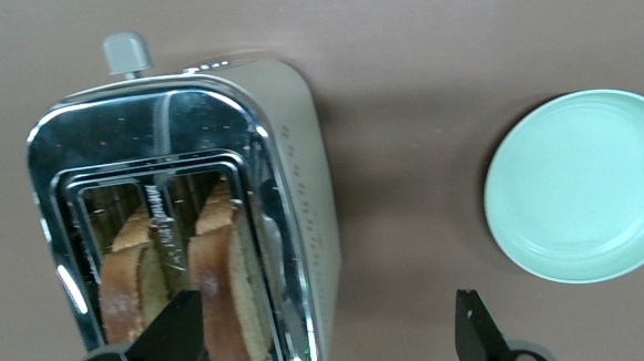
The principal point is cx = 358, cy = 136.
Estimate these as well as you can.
Could you work out the 3D offset from the gripper's fingertips to the toaster? Three numbers please, in centimeters, along the camera axes: x right, y down, z forward.
(-11.2, -5.8, 7.3)
